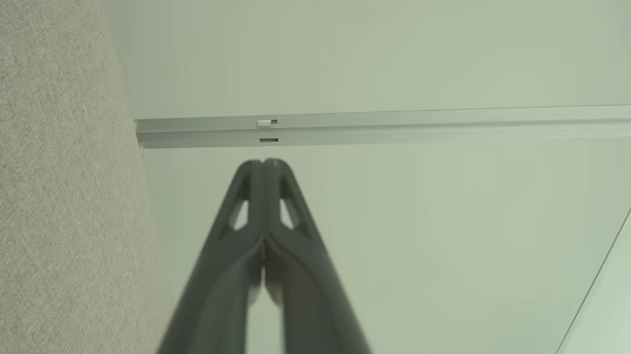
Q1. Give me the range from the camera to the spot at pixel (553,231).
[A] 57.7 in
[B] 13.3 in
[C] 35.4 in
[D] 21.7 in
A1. [C] 35.4 in

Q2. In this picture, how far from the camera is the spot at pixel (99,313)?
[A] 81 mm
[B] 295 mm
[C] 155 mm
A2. [B] 295 mm

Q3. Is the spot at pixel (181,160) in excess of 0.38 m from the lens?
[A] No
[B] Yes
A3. [B] Yes

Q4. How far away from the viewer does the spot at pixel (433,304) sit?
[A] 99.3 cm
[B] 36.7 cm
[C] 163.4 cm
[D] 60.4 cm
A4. [A] 99.3 cm

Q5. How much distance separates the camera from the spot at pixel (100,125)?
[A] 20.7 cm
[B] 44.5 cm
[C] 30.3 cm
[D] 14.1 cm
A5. [C] 30.3 cm

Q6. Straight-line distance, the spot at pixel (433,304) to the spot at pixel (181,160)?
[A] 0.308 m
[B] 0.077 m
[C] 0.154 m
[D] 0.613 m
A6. [D] 0.613 m

